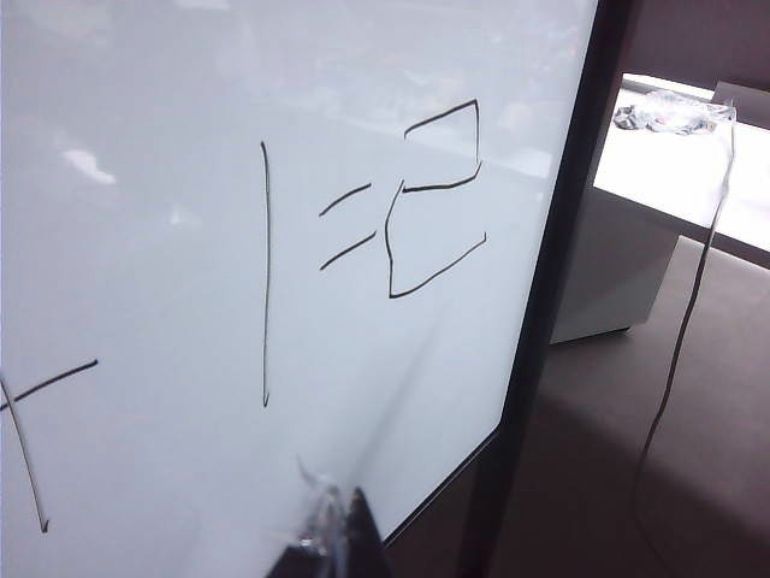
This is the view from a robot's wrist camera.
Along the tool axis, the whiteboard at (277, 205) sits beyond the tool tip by 14.2 centimeters.
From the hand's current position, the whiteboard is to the left.
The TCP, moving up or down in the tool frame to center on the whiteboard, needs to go 0.3 centimeters up.
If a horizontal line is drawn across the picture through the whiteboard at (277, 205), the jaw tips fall below it.
